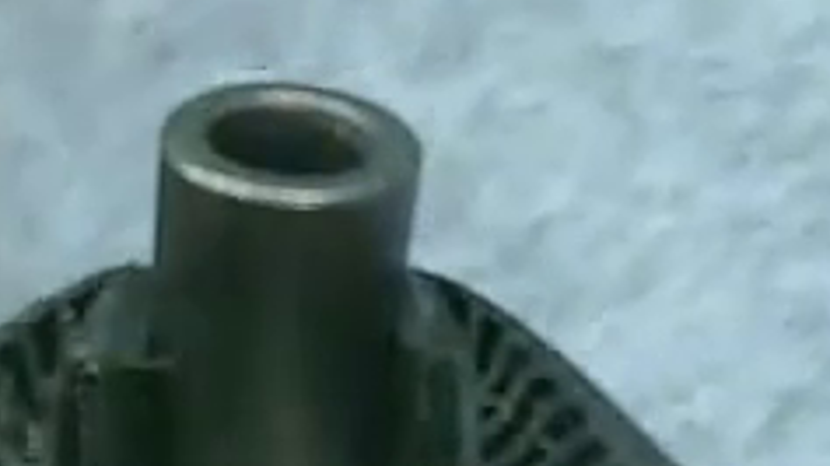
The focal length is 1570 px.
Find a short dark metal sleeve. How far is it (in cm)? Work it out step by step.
Location: (288, 180)
Endpoints: (154, 338), (392, 359)
Apparent size = √((392 − 154)² + (359 − 338)²) = 239 px
Real size ≈ 1.7 cm
Depth = focal length × real size ÷ apparent size = 1570 × 1.7 ÷ 239 = 11.2 cm
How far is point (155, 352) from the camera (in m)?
0.115
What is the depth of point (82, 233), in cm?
20.1
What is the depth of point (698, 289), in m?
0.174
